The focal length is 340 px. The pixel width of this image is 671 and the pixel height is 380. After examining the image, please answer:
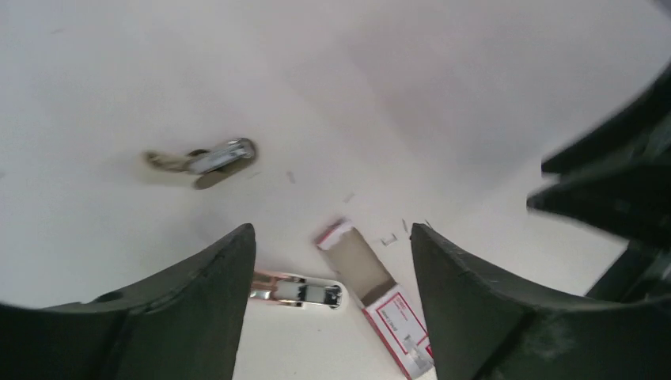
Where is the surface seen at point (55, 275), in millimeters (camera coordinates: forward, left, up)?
(273, 229, -67)

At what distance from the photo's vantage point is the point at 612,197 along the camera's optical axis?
7.88 inches

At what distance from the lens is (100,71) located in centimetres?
33.1

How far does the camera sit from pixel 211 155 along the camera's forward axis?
0.987ft

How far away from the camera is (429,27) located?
39.9cm

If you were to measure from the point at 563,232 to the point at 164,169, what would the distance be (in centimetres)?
37.4

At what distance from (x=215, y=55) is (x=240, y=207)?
0.165 metres

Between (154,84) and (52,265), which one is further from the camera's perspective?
(154,84)

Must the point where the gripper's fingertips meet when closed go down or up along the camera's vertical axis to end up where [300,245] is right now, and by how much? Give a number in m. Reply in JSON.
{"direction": "down", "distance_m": 0.029}

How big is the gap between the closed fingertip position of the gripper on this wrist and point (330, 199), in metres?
0.172

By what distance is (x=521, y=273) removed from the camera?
1.056 feet

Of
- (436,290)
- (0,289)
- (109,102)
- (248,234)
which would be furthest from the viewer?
(109,102)

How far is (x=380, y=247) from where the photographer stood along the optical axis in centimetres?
31.3

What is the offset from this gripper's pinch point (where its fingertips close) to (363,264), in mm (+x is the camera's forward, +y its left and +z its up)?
(157, -25, -47)

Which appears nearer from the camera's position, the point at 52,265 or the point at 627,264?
the point at 52,265

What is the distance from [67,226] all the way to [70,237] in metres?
0.011

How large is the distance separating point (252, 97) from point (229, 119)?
1.29 inches

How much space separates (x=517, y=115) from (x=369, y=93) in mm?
167

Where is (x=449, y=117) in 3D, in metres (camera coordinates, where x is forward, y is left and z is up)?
(0.364, -0.118, 0.081)

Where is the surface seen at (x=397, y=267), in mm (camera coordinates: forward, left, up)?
(309, -54, -68)

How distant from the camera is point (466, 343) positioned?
0.290ft

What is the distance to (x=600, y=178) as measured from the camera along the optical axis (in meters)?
0.199

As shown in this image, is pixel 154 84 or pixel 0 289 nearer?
pixel 0 289

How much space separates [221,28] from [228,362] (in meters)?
0.354

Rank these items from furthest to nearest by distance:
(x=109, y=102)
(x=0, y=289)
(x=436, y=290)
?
1. (x=109, y=102)
2. (x=0, y=289)
3. (x=436, y=290)

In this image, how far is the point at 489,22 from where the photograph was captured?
414 mm

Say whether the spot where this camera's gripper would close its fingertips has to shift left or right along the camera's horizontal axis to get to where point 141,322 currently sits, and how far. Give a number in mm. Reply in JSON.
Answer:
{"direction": "left", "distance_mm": 34}
